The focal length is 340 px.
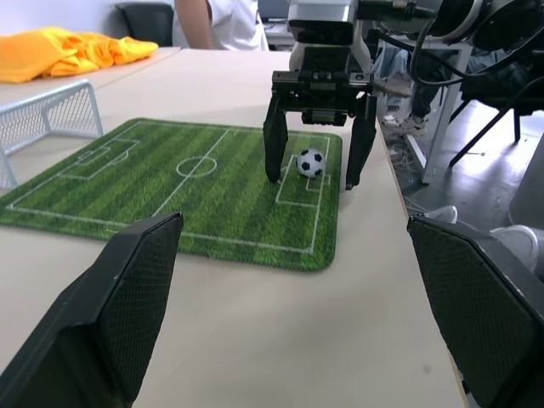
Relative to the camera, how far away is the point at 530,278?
0.205ft

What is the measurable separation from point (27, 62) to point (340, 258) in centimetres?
67.2

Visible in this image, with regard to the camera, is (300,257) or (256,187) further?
(256,187)

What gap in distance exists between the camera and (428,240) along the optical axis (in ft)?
0.297

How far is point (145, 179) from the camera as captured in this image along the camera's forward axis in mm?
262

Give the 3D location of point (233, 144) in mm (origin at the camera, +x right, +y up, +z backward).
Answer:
(-35, 56, -317)

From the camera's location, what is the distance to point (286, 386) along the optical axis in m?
0.125

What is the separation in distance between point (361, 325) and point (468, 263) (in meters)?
0.084

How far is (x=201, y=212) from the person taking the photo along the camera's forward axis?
22.2 centimetres

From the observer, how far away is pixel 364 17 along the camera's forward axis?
21.5cm

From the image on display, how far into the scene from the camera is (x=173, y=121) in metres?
0.375

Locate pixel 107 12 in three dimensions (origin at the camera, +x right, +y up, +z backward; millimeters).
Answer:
(-557, 655, -1134)

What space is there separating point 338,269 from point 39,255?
0.560 feet

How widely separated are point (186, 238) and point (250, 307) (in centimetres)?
6.4

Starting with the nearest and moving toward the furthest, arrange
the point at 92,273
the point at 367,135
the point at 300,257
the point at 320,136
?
the point at 92,273, the point at 300,257, the point at 367,135, the point at 320,136

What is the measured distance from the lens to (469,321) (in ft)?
0.236

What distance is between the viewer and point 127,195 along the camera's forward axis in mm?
242

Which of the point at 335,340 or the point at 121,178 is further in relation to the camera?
the point at 121,178

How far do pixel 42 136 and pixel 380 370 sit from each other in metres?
0.379

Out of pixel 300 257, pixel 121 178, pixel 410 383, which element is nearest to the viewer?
pixel 410 383

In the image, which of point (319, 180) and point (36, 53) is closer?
point (319, 180)

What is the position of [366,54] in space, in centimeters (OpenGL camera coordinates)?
(6.9, 10.8, -24.2)

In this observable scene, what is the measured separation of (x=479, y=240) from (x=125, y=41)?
0.833 meters
